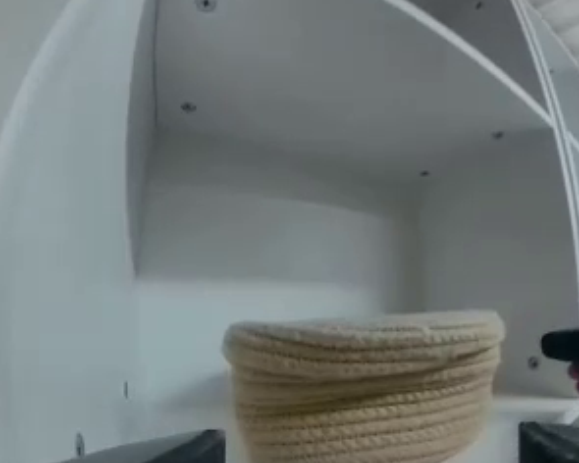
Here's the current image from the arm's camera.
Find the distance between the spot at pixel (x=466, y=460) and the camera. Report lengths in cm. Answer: Around 12.4 centimetres.
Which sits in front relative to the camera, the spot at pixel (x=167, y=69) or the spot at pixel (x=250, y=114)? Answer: Pretty sure it's the spot at pixel (x=167, y=69).
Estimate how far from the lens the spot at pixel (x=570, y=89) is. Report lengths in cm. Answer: That's 43.7 centimetres.
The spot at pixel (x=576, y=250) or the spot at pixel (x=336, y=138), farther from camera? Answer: The spot at pixel (x=336, y=138), I'd say.
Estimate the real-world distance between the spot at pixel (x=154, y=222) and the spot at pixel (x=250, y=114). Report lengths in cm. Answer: The distance is about 14.9 centimetres.
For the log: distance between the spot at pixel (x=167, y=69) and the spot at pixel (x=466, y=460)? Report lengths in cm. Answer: approx 38.0 centimetres
